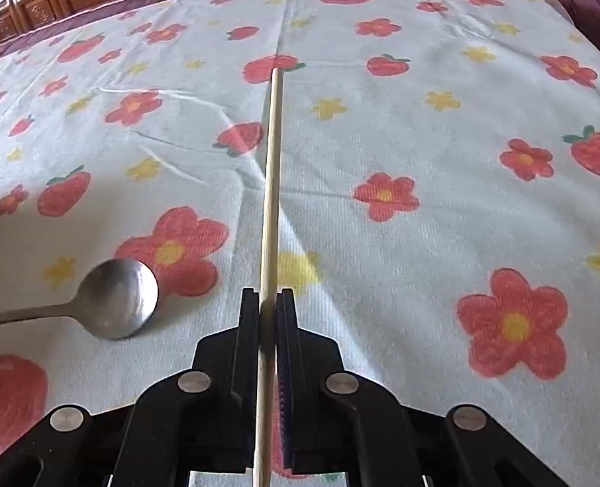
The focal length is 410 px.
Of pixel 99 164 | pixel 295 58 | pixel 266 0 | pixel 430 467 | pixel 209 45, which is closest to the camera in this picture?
pixel 430 467

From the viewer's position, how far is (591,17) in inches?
20.20

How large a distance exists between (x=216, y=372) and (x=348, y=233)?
13.4 cm

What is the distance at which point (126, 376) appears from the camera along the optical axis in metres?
0.176

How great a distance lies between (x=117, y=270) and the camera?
20.5 cm

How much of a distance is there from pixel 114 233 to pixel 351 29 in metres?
0.287

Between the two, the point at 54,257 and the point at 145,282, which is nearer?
the point at 145,282

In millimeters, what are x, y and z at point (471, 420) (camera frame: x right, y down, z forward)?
(34, 35, 70)

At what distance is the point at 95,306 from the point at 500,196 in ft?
0.752

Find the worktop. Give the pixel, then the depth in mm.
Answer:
[468,127], 244 mm

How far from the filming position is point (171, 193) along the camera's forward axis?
24.9cm

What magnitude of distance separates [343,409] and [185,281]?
0.481 ft

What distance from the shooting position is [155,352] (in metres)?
0.183

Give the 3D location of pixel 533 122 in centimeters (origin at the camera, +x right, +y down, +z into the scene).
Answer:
(16.1, -7.8, 23.7)

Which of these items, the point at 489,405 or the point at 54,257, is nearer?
the point at 489,405

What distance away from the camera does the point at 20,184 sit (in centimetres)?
29.1

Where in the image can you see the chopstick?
[269,180]

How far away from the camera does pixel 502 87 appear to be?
265 mm

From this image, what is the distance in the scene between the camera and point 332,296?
18.8cm
